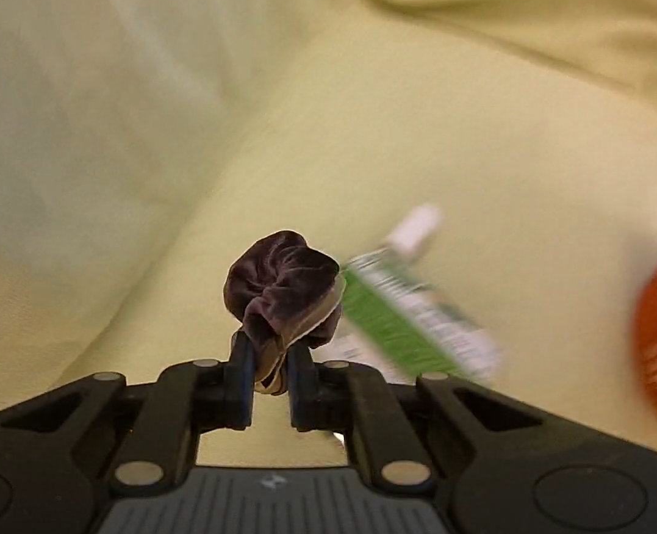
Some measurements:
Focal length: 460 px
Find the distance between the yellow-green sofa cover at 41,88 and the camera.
Depth: 17.7 cm.
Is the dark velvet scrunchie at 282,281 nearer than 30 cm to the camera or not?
Yes
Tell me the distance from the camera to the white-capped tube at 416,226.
About 32.8 cm.
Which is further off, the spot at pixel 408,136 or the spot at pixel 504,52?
Probably the spot at pixel 504,52.
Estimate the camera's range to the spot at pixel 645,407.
Somewhere near 27.8 cm.
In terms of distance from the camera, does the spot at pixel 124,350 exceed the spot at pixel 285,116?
No
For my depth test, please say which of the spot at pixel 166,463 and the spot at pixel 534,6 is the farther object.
That would be the spot at pixel 534,6.
